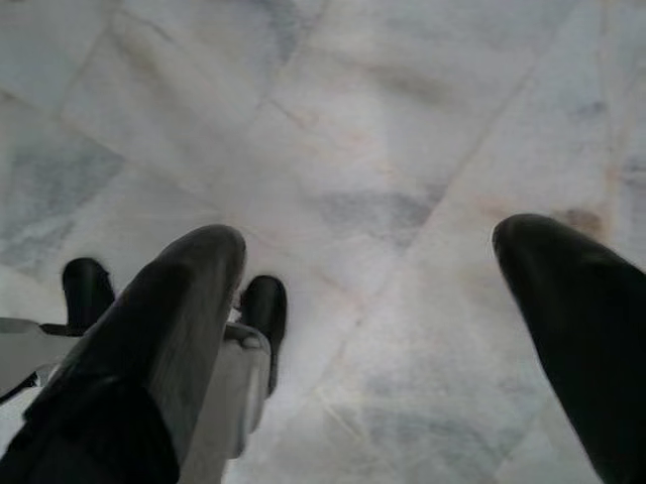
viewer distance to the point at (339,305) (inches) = 25.7
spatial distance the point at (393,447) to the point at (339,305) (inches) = 9.8
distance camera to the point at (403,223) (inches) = 25.7
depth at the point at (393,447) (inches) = 25.9
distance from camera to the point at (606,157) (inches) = 25.6
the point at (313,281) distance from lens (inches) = 25.7
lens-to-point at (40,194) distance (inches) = 25.8
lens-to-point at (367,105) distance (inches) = 25.3
